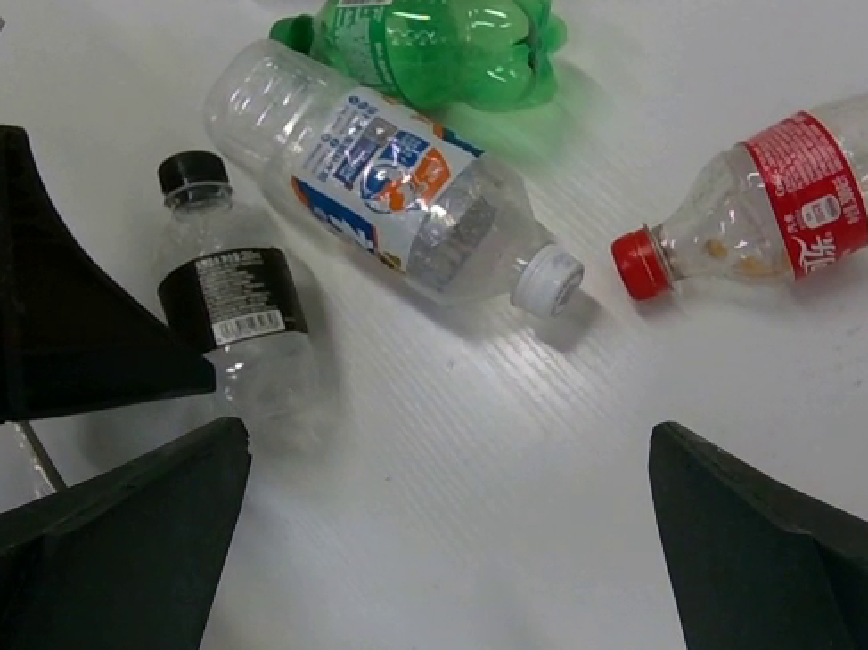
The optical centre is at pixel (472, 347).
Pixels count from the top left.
If the gripper had to move its fingertip point to the black-labelled bottle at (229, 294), what x, y, z displacement in cm along the camera axes (x forward, y left, z up) would that be?
(16.1, 10.2, 4.3)
